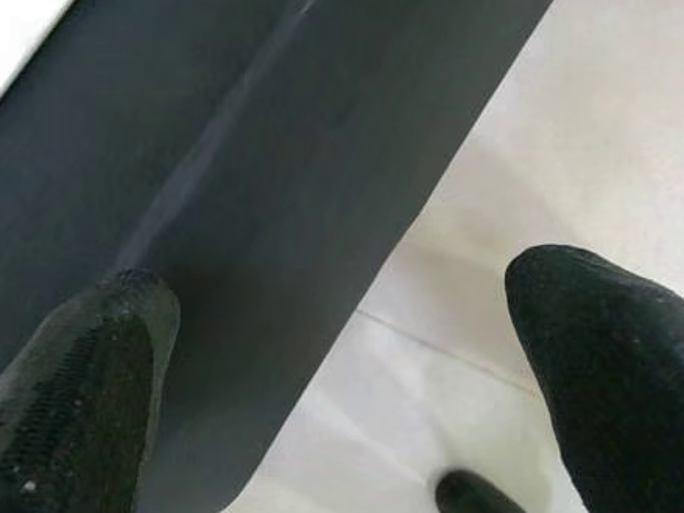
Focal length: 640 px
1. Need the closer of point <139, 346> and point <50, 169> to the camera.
point <139, 346>
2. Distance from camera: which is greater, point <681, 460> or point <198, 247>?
point <198, 247>
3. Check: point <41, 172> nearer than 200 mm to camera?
Yes.
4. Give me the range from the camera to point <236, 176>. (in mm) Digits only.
119
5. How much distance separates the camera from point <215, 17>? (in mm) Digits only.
119
